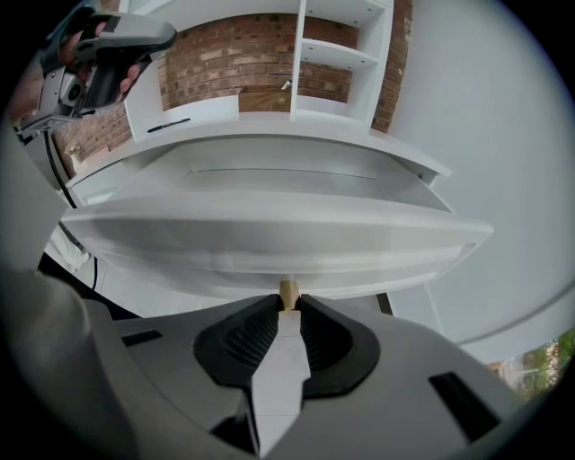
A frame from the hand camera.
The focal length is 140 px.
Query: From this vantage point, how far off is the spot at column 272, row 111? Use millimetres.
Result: 413 millimetres.
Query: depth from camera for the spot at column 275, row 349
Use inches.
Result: 21.2 inches.
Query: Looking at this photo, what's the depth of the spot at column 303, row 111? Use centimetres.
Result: 37.4 centimetres.
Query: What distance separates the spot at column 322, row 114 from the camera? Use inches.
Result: 14.8 inches.
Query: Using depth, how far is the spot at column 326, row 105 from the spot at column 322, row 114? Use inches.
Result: 9.6 inches.
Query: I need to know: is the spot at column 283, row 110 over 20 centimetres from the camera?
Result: Yes.
